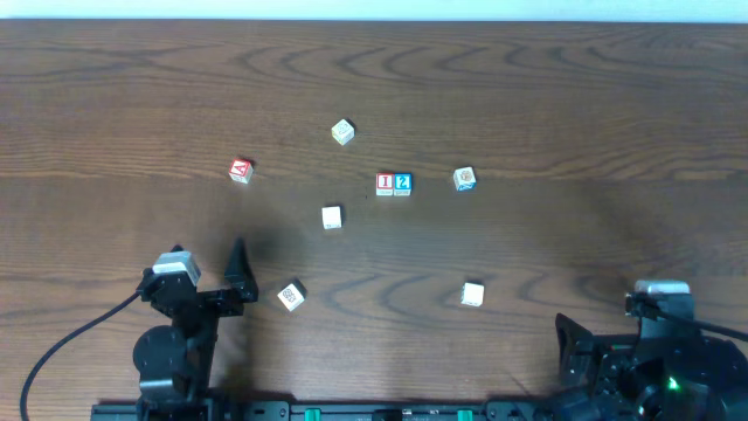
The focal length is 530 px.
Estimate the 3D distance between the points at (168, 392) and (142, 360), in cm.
4.4
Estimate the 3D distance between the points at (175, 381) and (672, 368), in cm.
47.3
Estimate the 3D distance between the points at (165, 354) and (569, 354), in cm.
42.2
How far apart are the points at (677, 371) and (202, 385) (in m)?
0.503
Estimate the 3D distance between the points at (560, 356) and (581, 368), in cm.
3.4
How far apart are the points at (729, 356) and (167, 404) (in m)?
0.563
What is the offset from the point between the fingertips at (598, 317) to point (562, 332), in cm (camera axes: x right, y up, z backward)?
-4.9, -1.3, 2.0
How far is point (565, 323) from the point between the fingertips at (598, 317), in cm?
6.8
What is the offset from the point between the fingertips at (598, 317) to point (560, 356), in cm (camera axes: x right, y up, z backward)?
-5.9, -3.3, 4.1
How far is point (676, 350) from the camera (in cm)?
42.2
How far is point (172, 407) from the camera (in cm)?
63.3
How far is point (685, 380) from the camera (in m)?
0.399
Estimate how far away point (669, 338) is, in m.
0.435
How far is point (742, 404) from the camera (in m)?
0.378
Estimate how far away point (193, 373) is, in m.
0.612
